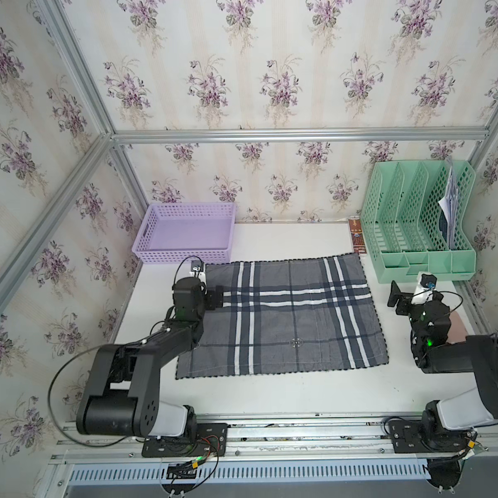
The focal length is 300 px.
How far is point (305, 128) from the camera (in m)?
0.983
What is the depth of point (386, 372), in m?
0.868
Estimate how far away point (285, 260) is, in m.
1.106
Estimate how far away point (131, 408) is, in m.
0.431
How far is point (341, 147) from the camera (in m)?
1.041
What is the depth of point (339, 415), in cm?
80.7
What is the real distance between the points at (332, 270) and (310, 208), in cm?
29.3
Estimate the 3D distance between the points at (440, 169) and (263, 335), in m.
0.837
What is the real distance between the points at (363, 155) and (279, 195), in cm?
34.4
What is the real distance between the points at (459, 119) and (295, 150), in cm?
53.1
